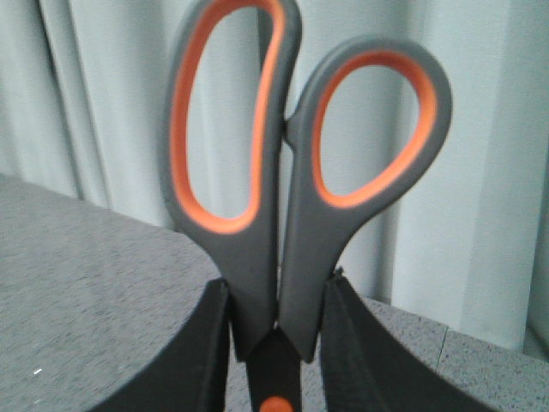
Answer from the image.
From where the picture was taken, the scissors located at (301, 240) is about 10.4 centimeters away.
From where the picture was taken, the spot at (450, 263) is about 40.2 centimeters away.
From where the picture was taken, the spot at (337, 201) is about 10.4 centimeters away.
From where the picture was taken, the spot at (319, 374) is about 37.6 centimeters away.
